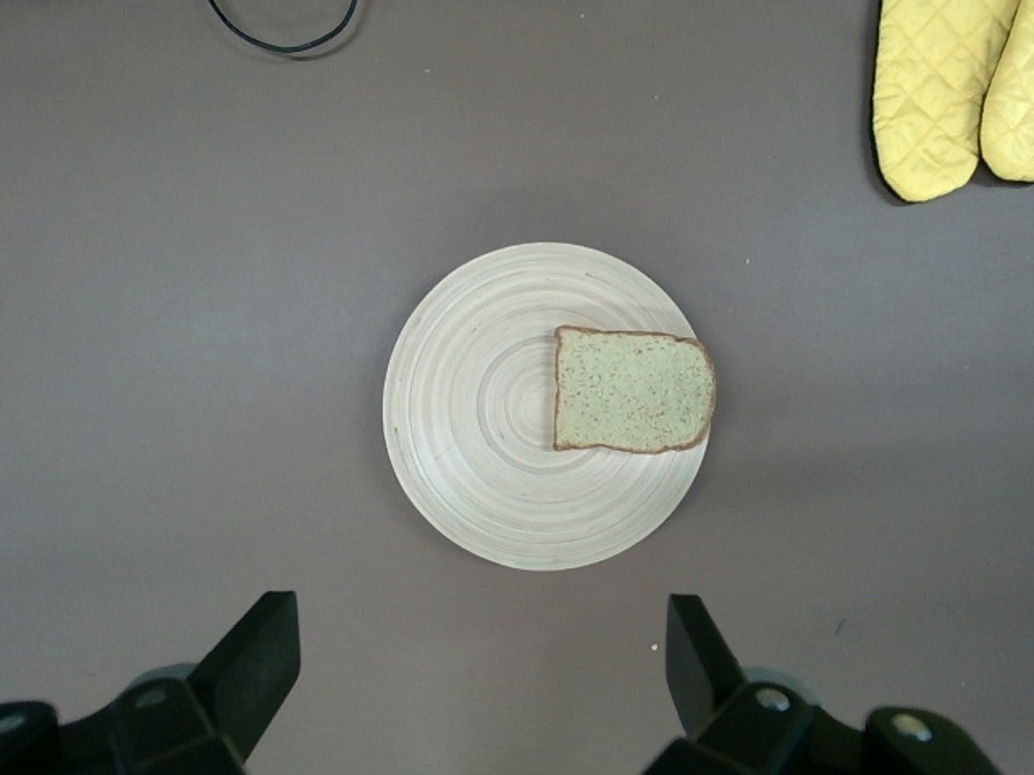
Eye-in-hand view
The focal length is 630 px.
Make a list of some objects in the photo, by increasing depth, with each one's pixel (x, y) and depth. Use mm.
bread slice: [640, 393]; 567 mm
yellow oven mitt: [937, 60]; 575 mm
round white plate: [470, 388]; 597 mm

